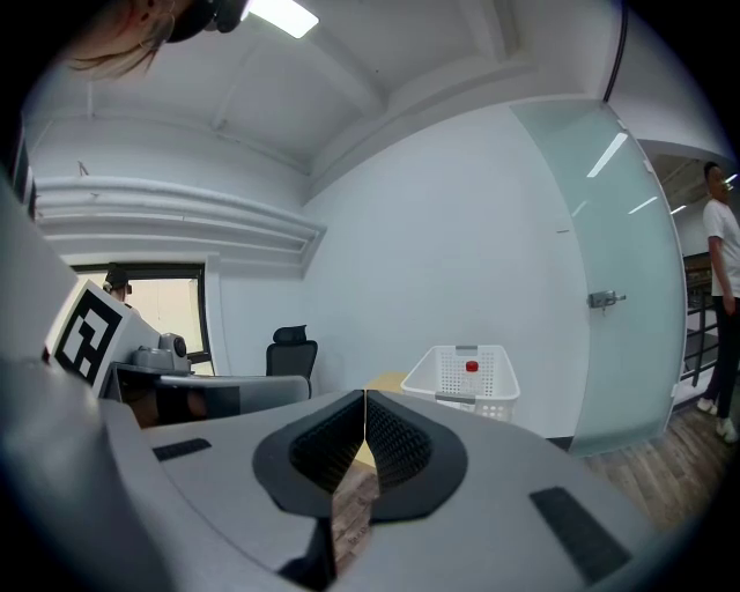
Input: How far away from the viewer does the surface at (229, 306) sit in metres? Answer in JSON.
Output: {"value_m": 1.29}
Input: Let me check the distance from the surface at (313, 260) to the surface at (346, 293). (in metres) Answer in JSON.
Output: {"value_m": 0.58}
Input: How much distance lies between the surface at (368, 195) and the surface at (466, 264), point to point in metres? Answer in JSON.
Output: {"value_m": 1.00}
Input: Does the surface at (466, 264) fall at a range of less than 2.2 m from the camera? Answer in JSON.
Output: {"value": true}
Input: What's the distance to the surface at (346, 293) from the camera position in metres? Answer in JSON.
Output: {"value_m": 1.58}
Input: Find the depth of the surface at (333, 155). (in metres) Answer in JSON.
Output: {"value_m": 1.73}
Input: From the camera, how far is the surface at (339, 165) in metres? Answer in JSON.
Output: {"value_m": 1.68}
